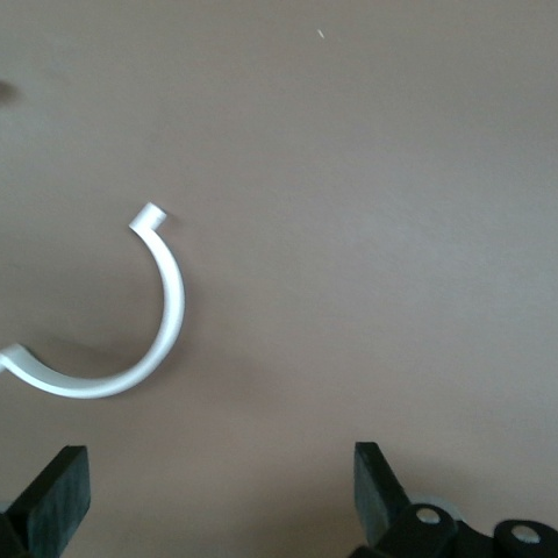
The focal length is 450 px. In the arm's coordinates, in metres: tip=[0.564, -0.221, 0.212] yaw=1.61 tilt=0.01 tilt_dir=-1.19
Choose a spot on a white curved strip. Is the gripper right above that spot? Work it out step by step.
White curved strip: at (14, 359)
Where the gripper would land: (242, 334)
Error right in the picture ≈ -0.186 m
Error up in the picture ≈ -0.014 m
Picture right, in the arm's axes = (cos(yaw), sin(yaw)) = (cos(1.61), sin(1.61)) = (-0.039, 0.999)
Picture up, in the arm's axes = (-sin(yaw), cos(yaw)) = (-0.999, -0.039)
Move = error right × picture right + error up × picture up = -0.186 × (-0.039, 0.999) + (-0.014) × (-0.999, -0.039) = (0.021, -0.185) m
Goal = tip + move = (0.564, -0.221) + (0.021, -0.185) = (0.585, -0.406) m
Distance to move = √(0.021² + (-0.185)²) = 0.186 m
Lined up (within 0.02 m)? 0.186 ≥ 0.02, so no
